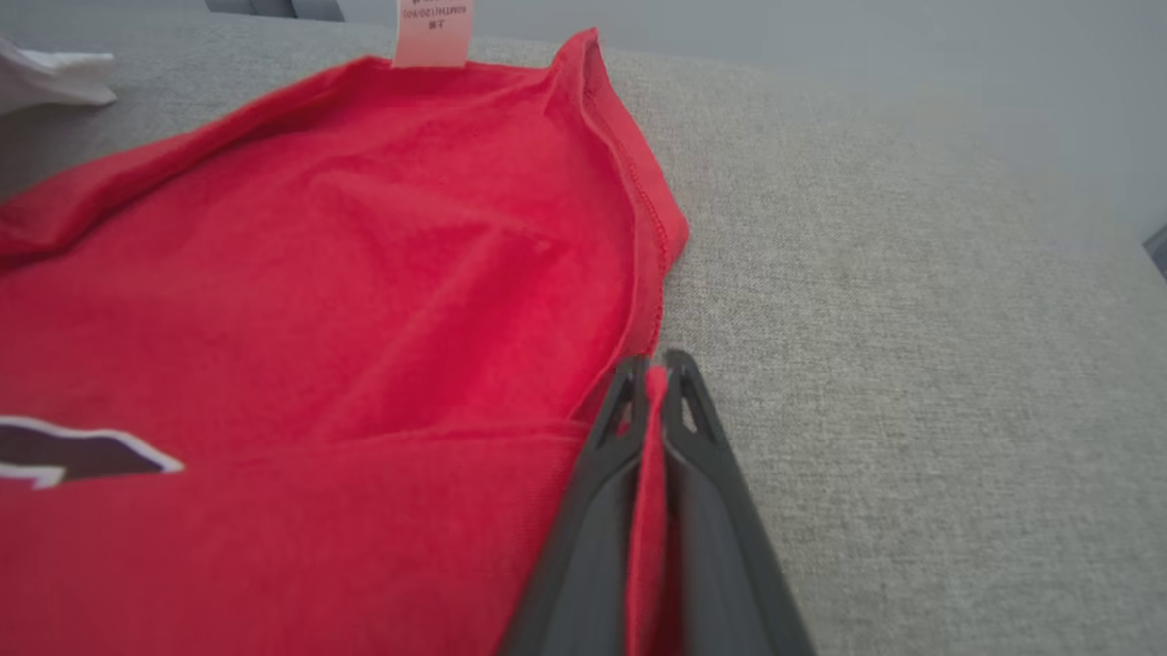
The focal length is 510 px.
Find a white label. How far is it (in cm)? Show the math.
Pixel: (433, 18)
Edge pixels: (397, 17), (473, 18)
Span in pixels = √((473 - 397)² + (18 - 17)²) = 76 px
Physical span ≈ 2.2 cm
Distance = focal length · physical span / span in pixels = 510 · 2.2 / 76 = 14.8 cm
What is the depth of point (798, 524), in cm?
10.9
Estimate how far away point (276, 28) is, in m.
0.208
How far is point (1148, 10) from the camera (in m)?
0.388
